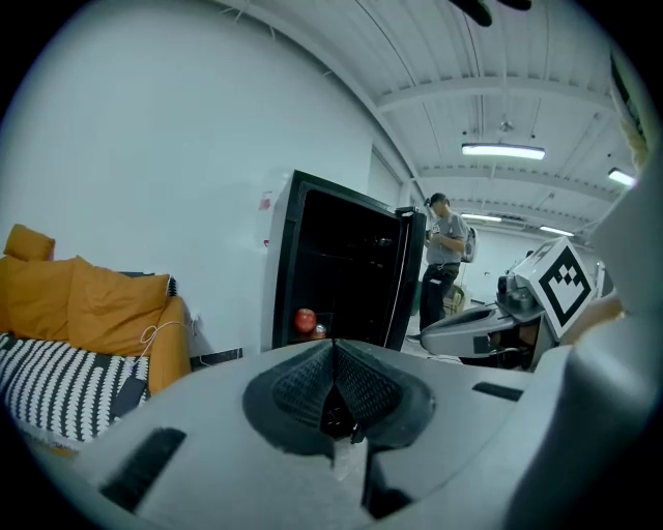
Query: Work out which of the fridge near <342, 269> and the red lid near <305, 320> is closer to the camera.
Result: the red lid
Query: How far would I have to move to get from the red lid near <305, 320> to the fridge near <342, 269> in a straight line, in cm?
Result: 28.8 centimetres
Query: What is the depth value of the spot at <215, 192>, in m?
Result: 0.683 metres
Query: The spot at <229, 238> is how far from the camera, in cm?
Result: 78.5 centimetres
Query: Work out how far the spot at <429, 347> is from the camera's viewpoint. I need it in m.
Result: 0.146 metres
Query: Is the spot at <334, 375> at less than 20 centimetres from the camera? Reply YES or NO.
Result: YES
